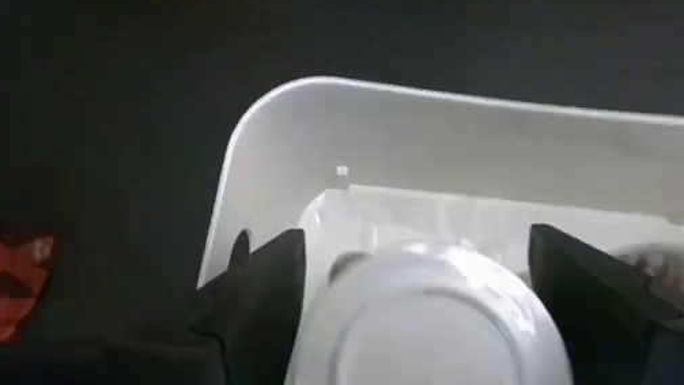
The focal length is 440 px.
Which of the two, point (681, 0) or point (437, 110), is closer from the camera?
point (437, 110)

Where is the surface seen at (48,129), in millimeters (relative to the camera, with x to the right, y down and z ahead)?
(-134, -29, 204)

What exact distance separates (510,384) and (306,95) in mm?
83

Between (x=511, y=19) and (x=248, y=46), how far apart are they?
5.14 inches

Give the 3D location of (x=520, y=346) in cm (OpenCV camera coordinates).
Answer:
(2.7, 2.3, 6.7)

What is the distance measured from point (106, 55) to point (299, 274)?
17.7 centimetres

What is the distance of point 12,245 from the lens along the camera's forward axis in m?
0.170

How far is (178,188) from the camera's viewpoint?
0.195 m

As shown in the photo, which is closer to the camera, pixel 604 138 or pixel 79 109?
pixel 604 138

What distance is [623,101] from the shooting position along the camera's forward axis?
0.199 meters

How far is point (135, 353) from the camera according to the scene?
0.044 metres

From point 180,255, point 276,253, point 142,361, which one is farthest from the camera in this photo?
point 180,255

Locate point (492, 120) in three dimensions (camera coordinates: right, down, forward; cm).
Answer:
(4.2, -2.0, 12.1)

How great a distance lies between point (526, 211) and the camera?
18.4 centimetres

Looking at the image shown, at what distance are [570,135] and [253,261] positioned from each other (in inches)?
3.75

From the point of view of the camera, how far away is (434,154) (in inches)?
5.91

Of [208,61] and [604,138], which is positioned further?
[208,61]

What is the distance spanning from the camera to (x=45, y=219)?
193mm

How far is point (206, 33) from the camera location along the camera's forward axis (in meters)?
0.215

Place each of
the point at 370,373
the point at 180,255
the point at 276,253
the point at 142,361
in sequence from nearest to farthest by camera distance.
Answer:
the point at 142,361 < the point at 370,373 < the point at 276,253 < the point at 180,255

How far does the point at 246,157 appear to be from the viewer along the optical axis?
11.5 cm

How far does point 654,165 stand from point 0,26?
0.954ft

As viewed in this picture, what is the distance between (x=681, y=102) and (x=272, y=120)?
197mm
